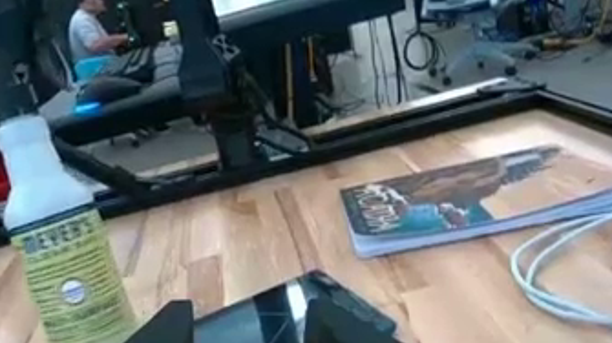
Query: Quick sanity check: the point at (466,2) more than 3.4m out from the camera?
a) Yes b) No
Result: a)
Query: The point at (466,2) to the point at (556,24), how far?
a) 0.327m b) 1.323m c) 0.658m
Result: c)
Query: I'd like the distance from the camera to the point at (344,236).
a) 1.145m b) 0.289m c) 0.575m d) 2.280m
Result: c)
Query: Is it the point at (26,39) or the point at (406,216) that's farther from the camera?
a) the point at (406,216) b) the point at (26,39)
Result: a)
